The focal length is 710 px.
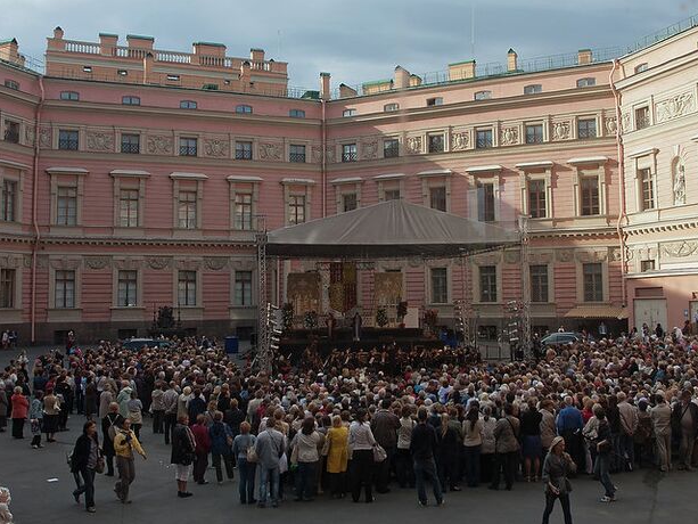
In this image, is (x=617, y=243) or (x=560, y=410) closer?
(x=560, y=410)

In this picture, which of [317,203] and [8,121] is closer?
[8,121]

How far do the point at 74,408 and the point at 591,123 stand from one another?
29.8 metres

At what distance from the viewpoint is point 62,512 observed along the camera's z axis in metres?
10.8

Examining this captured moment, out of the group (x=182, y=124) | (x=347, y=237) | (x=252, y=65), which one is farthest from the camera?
(x=252, y=65)

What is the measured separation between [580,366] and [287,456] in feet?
32.9

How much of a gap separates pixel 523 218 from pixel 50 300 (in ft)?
82.5

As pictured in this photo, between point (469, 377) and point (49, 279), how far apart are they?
94.2ft

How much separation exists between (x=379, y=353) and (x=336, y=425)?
13447mm

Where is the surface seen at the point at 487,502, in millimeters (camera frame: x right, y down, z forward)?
(2150, 3723, 10984)

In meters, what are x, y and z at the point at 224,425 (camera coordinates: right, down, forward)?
(-2.18, 2.87, 12.55)

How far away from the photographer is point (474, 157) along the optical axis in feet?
132

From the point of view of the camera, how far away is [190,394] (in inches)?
589

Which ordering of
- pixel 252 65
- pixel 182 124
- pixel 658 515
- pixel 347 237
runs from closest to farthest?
pixel 658 515, pixel 347 237, pixel 182 124, pixel 252 65

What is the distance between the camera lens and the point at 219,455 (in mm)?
12522

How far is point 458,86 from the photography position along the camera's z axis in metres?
41.5

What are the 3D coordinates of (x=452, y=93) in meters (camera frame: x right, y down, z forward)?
(6.12, -9.91, 41.64)

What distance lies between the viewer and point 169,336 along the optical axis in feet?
120

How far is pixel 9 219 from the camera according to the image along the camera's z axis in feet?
120

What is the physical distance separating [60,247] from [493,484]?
106 feet

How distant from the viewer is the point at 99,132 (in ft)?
129

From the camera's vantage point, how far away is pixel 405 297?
41172 mm

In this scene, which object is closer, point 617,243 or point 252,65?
point 617,243
